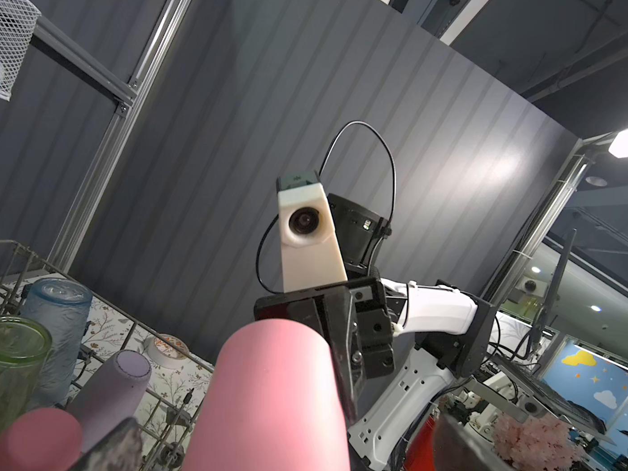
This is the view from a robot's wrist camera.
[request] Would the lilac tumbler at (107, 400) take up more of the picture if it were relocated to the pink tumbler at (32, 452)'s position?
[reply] yes
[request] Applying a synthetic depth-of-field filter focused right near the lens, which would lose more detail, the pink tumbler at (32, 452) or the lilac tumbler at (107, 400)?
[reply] the lilac tumbler
